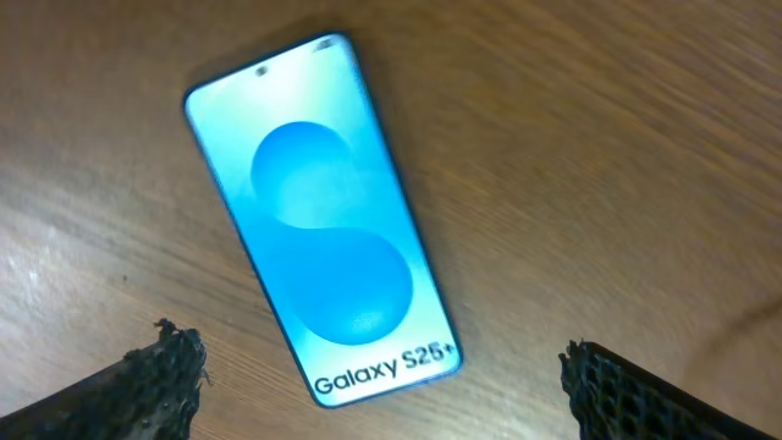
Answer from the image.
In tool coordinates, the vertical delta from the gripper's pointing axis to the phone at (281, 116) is 3.9 cm up.
